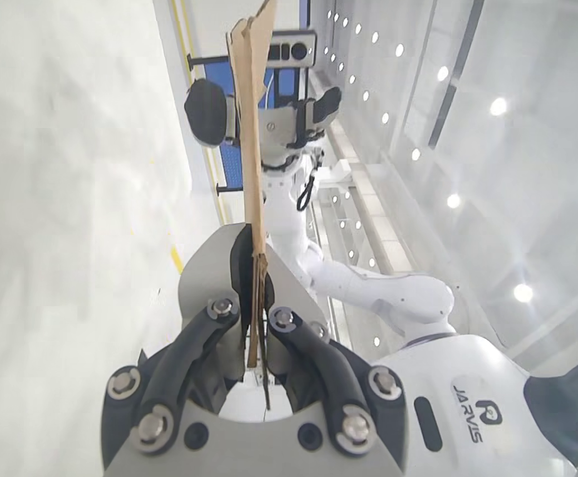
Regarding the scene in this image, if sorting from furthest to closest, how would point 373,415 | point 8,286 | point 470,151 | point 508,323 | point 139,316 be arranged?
point 470,151 → point 508,323 → point 139,316 → point 8,286 → point 373,415

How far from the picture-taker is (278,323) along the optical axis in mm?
86

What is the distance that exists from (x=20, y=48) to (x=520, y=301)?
5.20 meters

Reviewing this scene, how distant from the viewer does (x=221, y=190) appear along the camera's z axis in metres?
3.43

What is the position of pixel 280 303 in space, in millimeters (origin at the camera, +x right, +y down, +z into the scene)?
(-3, 23, 94)

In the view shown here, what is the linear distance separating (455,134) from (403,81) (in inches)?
68.19

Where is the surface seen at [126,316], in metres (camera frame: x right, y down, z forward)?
(-0.209, 0.101, 0.316)

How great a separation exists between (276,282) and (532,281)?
16.277 feet

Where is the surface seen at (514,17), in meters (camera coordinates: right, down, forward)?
(3.036, -2.953, 3.604)

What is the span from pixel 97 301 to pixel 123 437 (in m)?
0.27

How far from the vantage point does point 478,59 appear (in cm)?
419.5

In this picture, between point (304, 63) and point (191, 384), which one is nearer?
point (191, 384)

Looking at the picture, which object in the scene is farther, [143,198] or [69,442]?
[143,198]

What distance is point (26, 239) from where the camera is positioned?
175mm

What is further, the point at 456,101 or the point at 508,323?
the point at 456,101

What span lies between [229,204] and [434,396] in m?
3.78

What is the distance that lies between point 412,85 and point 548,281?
408.3cm

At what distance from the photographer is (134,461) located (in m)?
0.05

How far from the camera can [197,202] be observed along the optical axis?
2.62m

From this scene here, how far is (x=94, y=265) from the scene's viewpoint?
258 millimetres

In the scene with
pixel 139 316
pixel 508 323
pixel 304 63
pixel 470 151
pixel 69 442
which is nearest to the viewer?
pixel 69 442

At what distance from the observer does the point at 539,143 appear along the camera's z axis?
11.757 ft

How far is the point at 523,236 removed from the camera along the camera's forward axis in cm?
384.1
